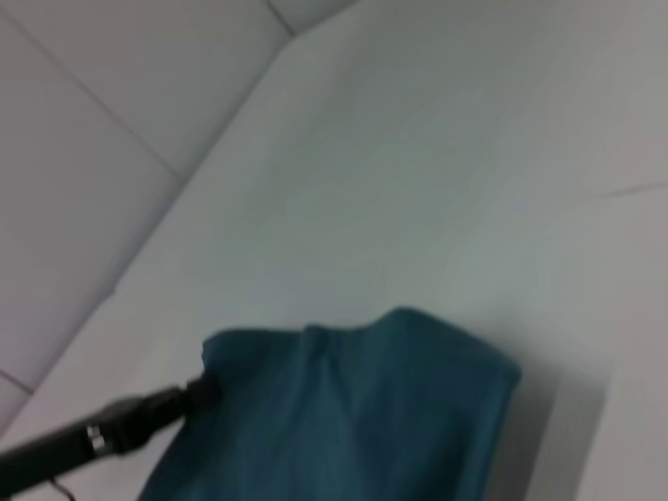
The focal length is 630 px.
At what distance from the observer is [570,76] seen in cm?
50.6

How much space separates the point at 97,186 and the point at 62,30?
0.708 ft

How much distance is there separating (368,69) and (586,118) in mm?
406

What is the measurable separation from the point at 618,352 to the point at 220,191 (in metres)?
0.644

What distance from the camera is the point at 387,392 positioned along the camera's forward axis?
0.328 metres

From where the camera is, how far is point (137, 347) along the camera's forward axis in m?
0.700

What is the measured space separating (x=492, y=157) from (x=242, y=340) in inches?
9.41

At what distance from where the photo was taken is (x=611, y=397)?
0.298 metres

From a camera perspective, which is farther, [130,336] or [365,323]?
[130,336]

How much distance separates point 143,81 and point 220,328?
52.4 cm

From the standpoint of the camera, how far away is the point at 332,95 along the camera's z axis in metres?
0.835

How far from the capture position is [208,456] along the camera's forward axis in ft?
1.438

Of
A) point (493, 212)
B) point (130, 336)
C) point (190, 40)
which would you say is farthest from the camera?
point (190, 40)

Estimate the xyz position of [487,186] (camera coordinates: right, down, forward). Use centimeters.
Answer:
(11.1, -5.0, 47.7)

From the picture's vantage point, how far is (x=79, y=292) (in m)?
0.882

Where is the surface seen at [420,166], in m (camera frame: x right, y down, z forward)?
(0.072, -0.077, 0.563)

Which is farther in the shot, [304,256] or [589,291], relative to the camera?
[304,256]

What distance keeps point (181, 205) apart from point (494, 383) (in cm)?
71.6

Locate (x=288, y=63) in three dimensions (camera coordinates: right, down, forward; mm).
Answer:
(-87, -325, 1086)

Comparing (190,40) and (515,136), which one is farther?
(190,40)

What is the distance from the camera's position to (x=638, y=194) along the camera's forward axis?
375 mm

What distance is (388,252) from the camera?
50.3 centimetres

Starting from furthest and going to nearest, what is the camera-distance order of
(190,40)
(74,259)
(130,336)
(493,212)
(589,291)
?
(190,40), (74,259), (130,336), (493,212), (589,291)
